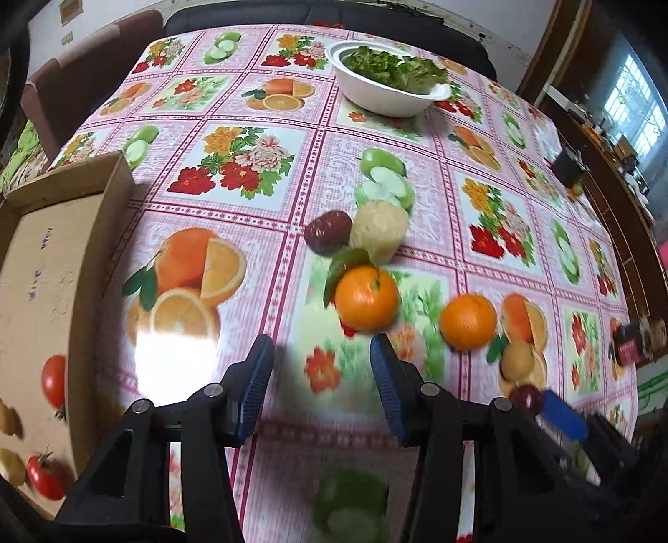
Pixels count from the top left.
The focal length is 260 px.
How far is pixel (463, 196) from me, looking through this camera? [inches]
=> Looks like 8.1 inches.
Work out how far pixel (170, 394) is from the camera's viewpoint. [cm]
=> I'd estimate 11.3 centimetres.
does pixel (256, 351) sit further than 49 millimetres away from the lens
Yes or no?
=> yes
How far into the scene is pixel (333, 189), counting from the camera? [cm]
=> Approximately 18.8 centimetres.
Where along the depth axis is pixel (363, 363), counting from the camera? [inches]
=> I'd say 5.3 inches.
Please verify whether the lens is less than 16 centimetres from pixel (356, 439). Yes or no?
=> yes
